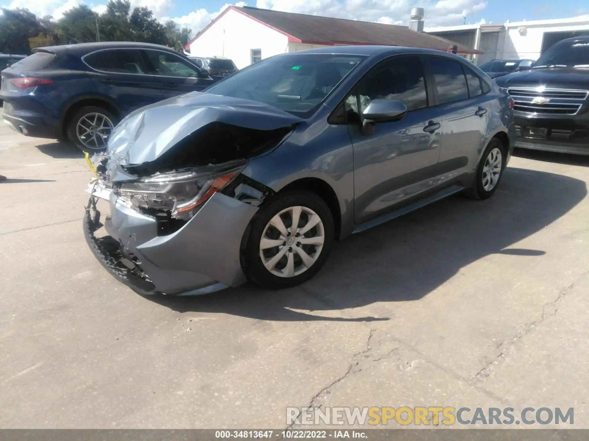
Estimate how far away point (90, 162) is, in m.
3.58
